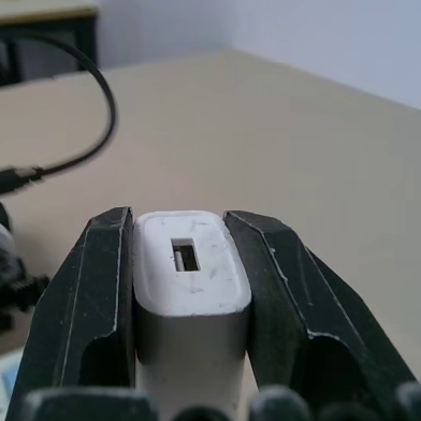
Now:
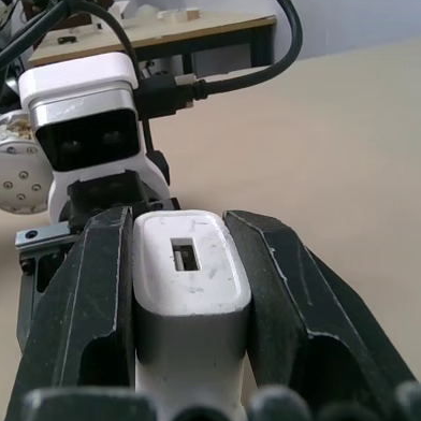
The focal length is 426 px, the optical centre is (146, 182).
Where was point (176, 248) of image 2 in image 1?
on the gripper
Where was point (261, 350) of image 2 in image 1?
on the gripper
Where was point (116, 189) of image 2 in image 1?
out of view
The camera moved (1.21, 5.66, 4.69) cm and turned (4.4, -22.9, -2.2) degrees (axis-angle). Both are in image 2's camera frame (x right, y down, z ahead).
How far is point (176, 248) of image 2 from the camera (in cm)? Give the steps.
Match in image 1: it moves with the camera, so can't triangulate
Depth by eye ≈ 9.1 cm
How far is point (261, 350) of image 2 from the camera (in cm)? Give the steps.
Match in image 1: it moves with the camera, so can't triangulate
Depth by eye ≈ 7.3 cm
